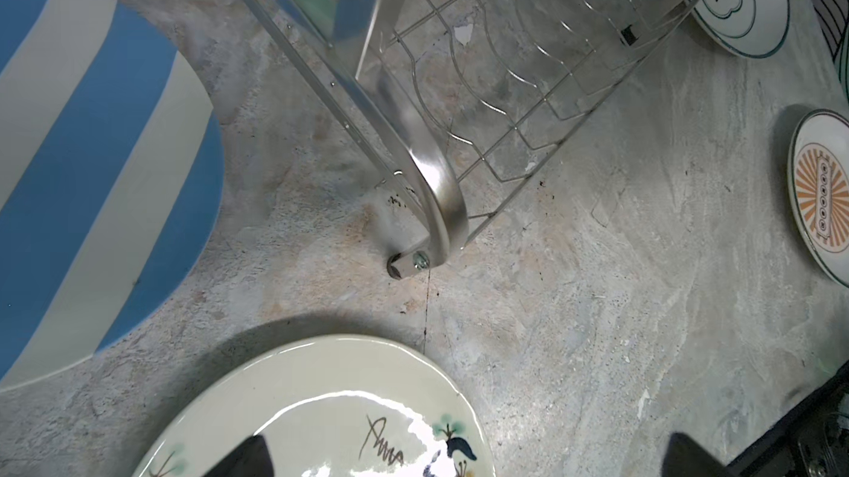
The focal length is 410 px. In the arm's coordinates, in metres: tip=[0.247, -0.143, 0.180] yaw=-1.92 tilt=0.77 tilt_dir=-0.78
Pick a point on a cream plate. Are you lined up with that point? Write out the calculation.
Cream plate: at (322, 411)
Spot straight below the gripper: (360, 369)
Error right in the picture: about -0.019 m
Error up in the picture: about -0.022 m
Picture right, in the arm's axes = (cos(yaw), sin(yaw)) = (cos(-1.92), sin(-1.92)) = (-0.342, -0.940)
Picture up, in the arm's axes = (-sin(yaw), cos(yaw)) = (0.940, -0.342)
Move = error right * picture right + error up * picture up = -0.019 * (-0.342, -0.940) + (-0.022) * (0.940, -0.342) = (-0.014, 0.025) m
Goal = tip + move = (0.247, -0.143) + (-0.014, 0.025) = (0.233, -0.118) m
Length of the move = sqrt((-0.014)^2 + 0.025^2) = 0.029 m
Lined up (within 0.02 m)? 0.029 >= 0.02, so no
